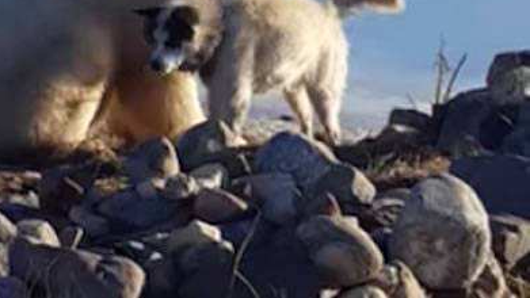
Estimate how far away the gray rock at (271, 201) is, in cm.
625.8
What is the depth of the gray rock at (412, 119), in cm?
866.4
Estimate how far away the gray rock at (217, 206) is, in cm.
628.5
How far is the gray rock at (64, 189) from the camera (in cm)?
684.8
